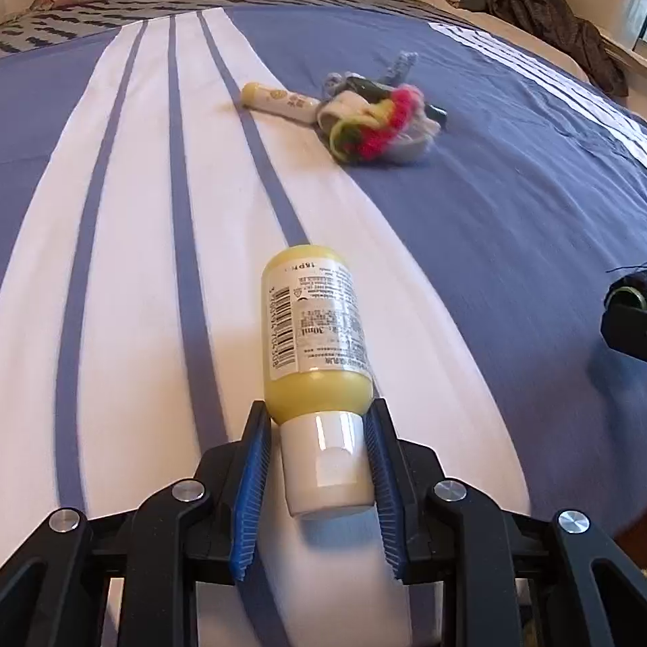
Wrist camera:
<question>width of the yellow bottle in m?</question>
<answer>0.028 m</answer>
<question>How far does the striped bedspread at <21, 274> sit from the yellow bottle at <318, 378> in m?</question>
<answer>0.166 m</answer>
<question>Between the striped bedspread at <21, 274> and the yellow bottle, which is at greater depth?</question>
<answer>the striped bedspread</answer>
